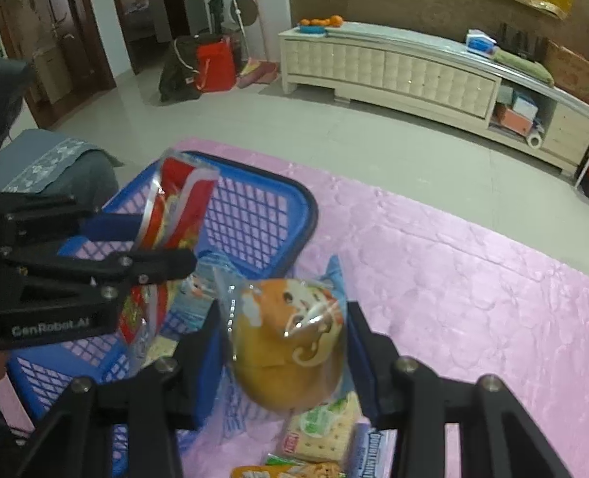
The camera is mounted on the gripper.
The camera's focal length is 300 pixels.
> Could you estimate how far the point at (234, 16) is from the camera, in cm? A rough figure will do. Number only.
153
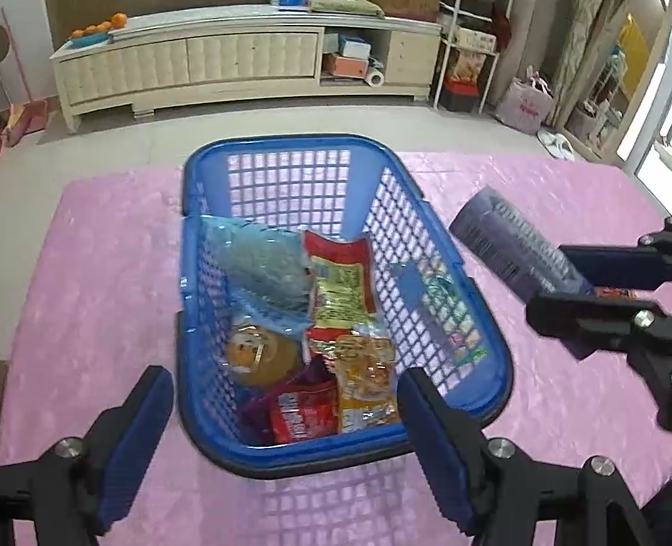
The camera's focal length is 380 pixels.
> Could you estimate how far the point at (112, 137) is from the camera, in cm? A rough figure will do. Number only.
127
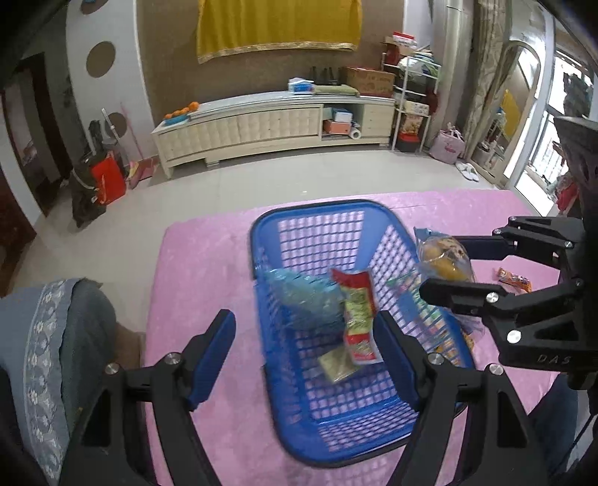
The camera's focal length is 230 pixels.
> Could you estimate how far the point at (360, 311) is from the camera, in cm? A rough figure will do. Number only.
29
